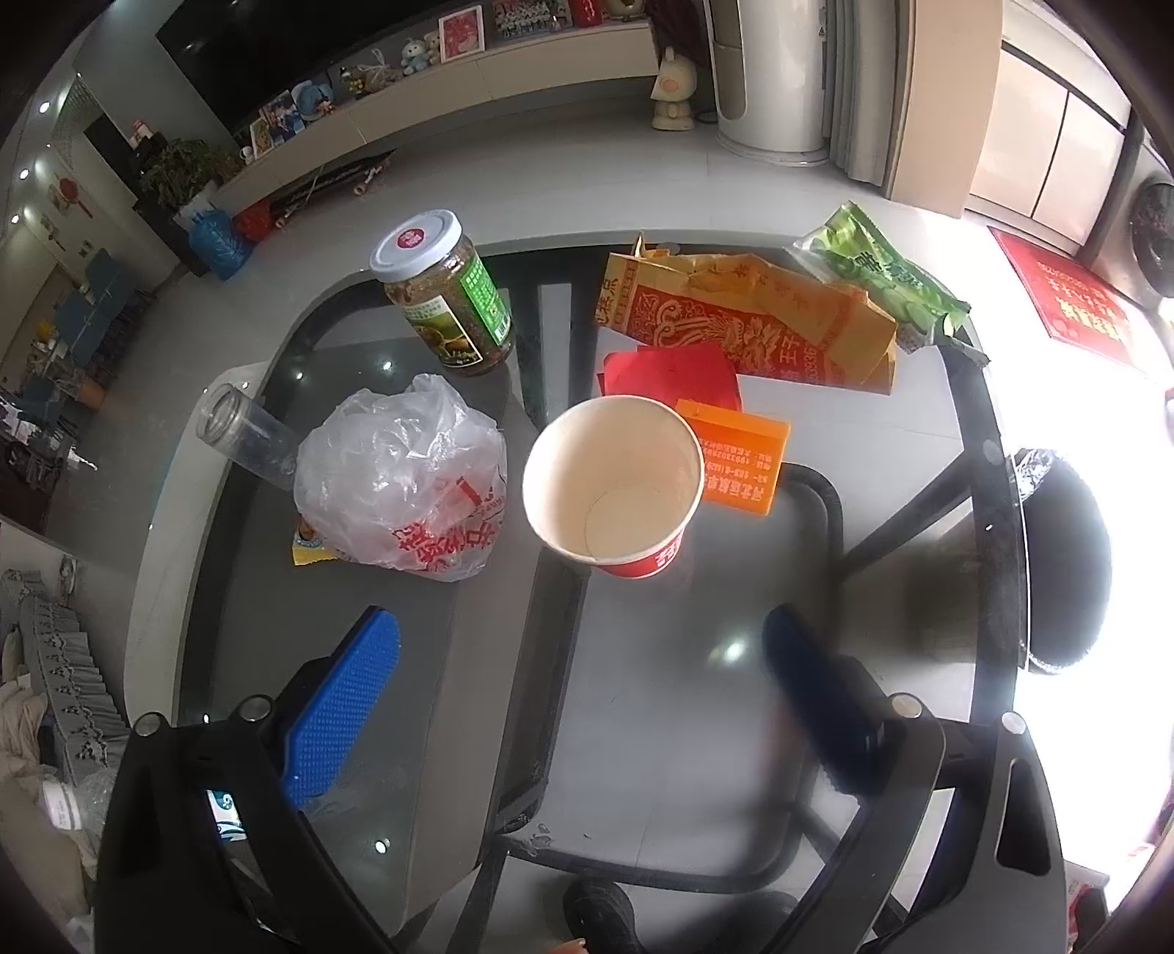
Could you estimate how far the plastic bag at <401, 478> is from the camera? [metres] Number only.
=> 0.203
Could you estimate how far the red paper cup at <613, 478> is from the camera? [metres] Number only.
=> 0.180
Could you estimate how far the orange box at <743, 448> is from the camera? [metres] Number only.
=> 0.225
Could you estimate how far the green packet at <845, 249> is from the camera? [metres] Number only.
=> 0.273
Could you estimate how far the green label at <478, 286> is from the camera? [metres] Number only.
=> 0.257
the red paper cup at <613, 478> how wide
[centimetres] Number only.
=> 7.1
